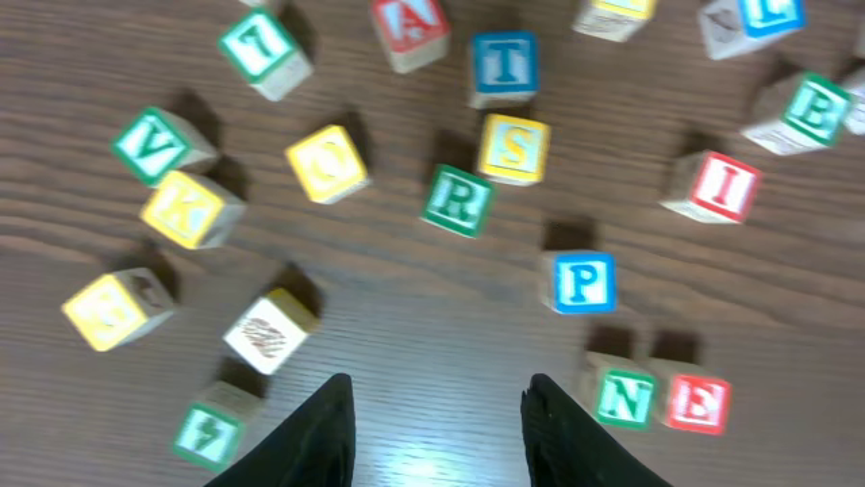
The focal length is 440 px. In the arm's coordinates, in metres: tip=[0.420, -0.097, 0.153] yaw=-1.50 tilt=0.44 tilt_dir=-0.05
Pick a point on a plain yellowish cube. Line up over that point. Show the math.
Plain yellowish cube: at (122, 306)
Spot straight below the gripper: (418, 297)
Gap right in the image ≈ -0.149 m
Gap up in the image ≈ 0.000 m
Image right, in the arm's axes = (cos(yaw), sin(yaw)) = (cos(-1.50), sin(-1.50)) = (0.071, -0.997)
Image up, in the arm's axes = (-sin(yaw), cos(yaw)) = (0.997, 0.071)
Move = gap right × image right + gap up × image up = -0.149 × (0.071, -0.997) + 0.000 × (0.997, 0.071) = (-0.011, 0.149) m
Target = tip + move = (0.420, -0.097) + (-0.011, 0.149) = (0.409, 0.052) m
Distance to move = √((-0.011)² + 0.149²) = 0.149 m
Lined up to begin with (within 0.02 m)? 0.149 ≥ 0.02, so no
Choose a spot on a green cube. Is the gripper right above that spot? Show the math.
Green cube: at (457, 204)
Spot straight below the gripper: (418, 297)
Gap right in the image ≈ 0.019 m
Gap up in the image ≈ 0.052 m
Image right, in the arm's axes = (cos(yaw), sin(yaw)) = (cos(-1.50), sin(-1.50)) = (0.071, -0.997)
Image up, in the arm's axes = (-sin(yaw), cos(yaw)) = (0.997, 0.071)
Move = gap right × image right + gap up × image up = 0.019 × (0.071, -0.997) + 0.052 × (0.997, 0.071) = (0.053, -0.015) m
Target = tip + move = (0.420, -0.097) + (0.053, -0.015) = (0.473, -0.112) m
Distance to move = √(0.053² + (-0.015)²) = 0.055 m
Lined up (within 0.02 m)? 0.055 ≥ 0.02, so no
